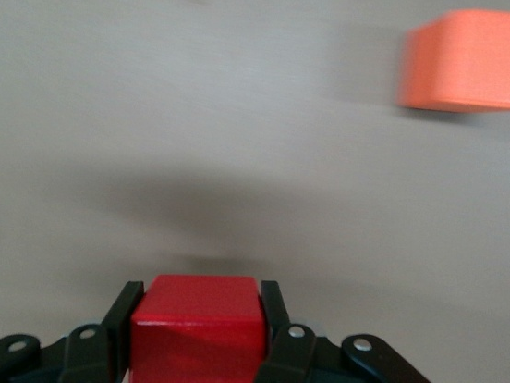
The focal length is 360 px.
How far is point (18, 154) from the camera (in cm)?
22.7
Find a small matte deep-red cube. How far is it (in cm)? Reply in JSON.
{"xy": [194, 327], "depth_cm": 12.4}
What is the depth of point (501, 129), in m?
0.231
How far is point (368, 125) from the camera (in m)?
0.229
